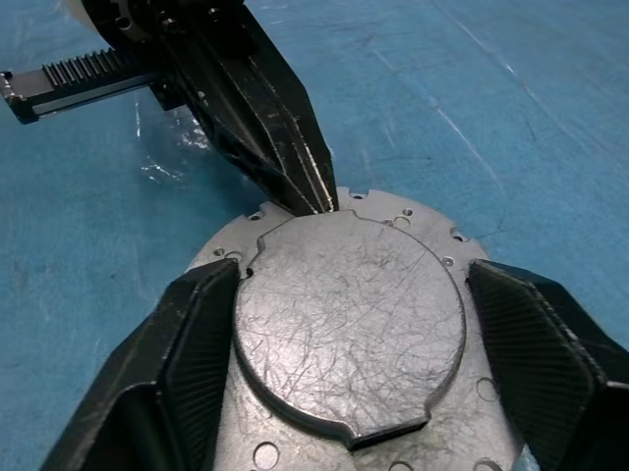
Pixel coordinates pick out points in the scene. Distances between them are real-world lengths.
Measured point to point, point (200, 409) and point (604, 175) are 7.6 in apart.
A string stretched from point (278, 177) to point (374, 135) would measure 3.6 in.
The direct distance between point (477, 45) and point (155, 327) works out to 10.1 in.
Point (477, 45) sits 9.5 in from the camera.
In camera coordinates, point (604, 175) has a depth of 6.8 in.
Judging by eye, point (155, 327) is 2.7 in from the camera.
